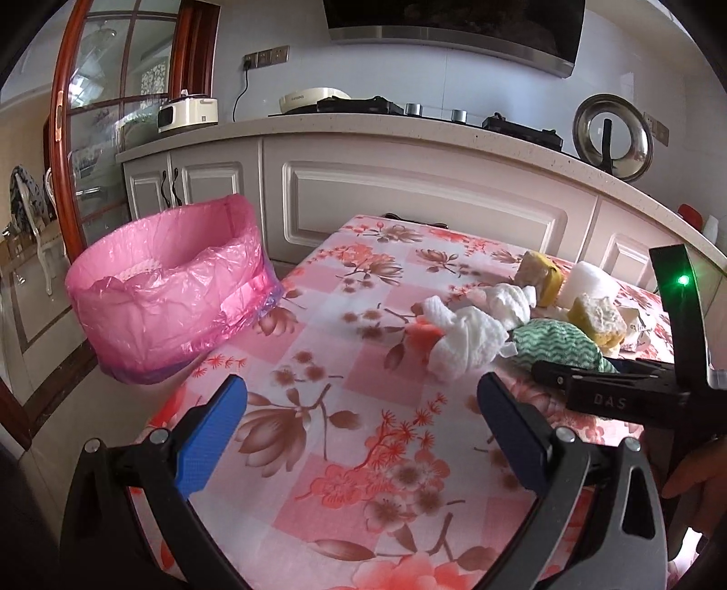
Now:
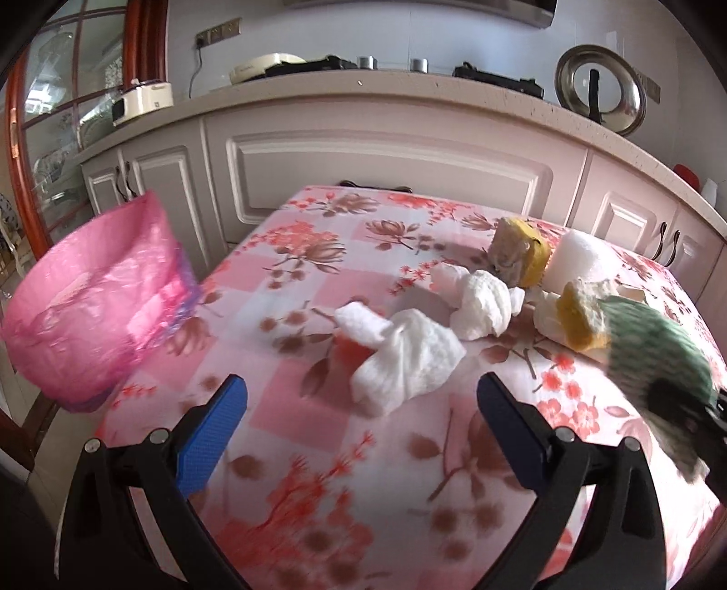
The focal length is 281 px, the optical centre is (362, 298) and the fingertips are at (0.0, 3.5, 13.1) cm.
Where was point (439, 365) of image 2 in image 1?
[491, 343]
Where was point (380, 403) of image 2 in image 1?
[451, 369]
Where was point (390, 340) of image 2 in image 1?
[458, 324]
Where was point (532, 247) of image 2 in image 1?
[550, 273]
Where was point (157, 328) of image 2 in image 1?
[250, 310]
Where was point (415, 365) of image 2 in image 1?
[476, 342]
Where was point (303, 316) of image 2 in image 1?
[378, 314]
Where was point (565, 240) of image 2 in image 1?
[575, 269]
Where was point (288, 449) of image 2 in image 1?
[378, 406]
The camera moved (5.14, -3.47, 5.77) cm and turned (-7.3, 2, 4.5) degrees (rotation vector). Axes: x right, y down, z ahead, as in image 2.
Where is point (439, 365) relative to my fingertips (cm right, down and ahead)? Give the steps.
Match in image 1: (491, 343)
Lens distortion: small
Without the rotation = (491, 343) rotated by (7.3, -2, -4.5) degrees = (480, 297)
Shift in y = 297 - 365 = -68 px
Pixels from centre = 297 - 298 = -1 px
Depth = (focal length * move down - pixels from centre * move ahead) / shift = (281 * (-3.47) - (-1) * 5.77) / (-68) = (-975.07 - (-5.77)) / (-68) = -969.3 / (-68) = 14.3 cm
Right of the camera ~ 4.0 cm
Down from the camera ~ 3.5 cm
From the fingertips = (right, down, depth) - fingertips = (4.0, 3.5, 14.3) - (0.0, 3.5, 13.1) = (4.0, 0.0, 1.2) cm
If I closed now, would that point be between the fingertips? maybe
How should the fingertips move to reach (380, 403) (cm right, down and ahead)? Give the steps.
Match in image 1: (451, 369)
Lens distortion: small
Without the rotation = (451, 369) rotated by (7.3, -2, -4.5) degrees = (442, 325)
Shift in y = 325 - 403 = -78 px
Pixels from centre = 325 - 298 = 27 px
Depth = (focal length * move down - pixels from centre * move ahead) / shift = (281 * (-3.47) - 27 * 5.77) / (-78) = (-975.07 - 155.79) / (-78) = -1130.86 / (-78) = 14.5 cm
Right of the camera ~ 0.9 cm
Down from the camera ~ 5.7 cm
From the fingertips = (right, down, depth) - fingertips = (0.9, 5.7, 14.5) - (0.0, 3.5, 13.1) = (0.9, 2.2, 1.4) cm
If I closed now, would that point be between the fingertips? no
